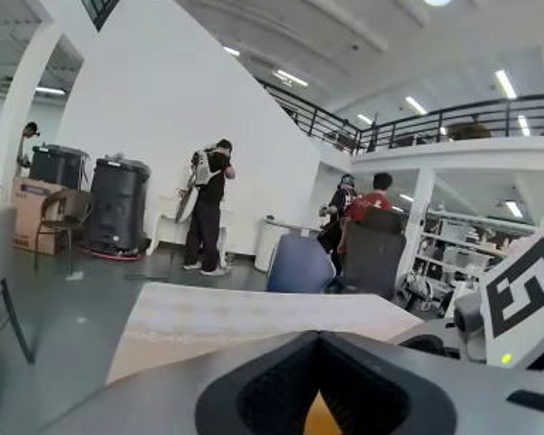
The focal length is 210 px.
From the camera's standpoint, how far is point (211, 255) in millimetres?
2395

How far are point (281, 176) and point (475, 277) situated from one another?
10.652ft

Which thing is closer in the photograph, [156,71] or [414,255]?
[156,71]

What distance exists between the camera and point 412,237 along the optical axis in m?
3.155

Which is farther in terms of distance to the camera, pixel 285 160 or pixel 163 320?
pixel 285 160

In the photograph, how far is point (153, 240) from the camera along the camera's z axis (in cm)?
249.6

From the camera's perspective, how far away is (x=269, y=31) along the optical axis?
5144 mm

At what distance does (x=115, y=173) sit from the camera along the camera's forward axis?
76.07 inches

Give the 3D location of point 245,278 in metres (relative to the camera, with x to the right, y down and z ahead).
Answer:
(-0.324, 0.724, 2.521)

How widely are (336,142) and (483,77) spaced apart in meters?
4.266

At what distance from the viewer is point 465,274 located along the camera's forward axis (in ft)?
7.630

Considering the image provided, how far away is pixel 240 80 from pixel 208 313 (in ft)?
10.632

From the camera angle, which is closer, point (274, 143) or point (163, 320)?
point (163, 320)

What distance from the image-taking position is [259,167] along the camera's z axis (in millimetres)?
3058

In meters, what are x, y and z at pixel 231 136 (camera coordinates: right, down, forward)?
(-0.565, -1.094, 2.866)

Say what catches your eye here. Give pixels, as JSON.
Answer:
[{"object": "yellow-brown food", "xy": [319, 421]}]

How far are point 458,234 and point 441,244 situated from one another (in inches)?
15.27

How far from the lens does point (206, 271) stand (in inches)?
93.63
